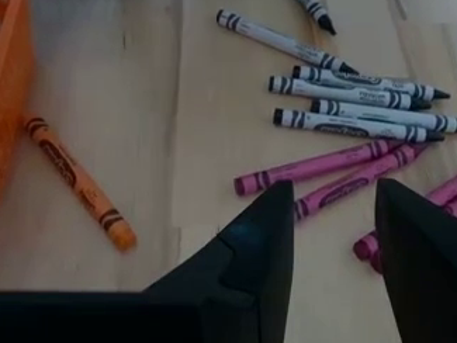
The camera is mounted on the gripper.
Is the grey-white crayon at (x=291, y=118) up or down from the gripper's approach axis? down
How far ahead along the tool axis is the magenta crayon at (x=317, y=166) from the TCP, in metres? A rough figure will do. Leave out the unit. 0.10
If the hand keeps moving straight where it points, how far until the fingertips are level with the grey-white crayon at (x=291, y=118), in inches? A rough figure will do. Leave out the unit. 5
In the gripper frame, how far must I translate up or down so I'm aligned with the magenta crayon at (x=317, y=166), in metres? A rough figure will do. 0.04 down
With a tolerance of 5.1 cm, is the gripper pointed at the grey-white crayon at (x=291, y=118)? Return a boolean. true
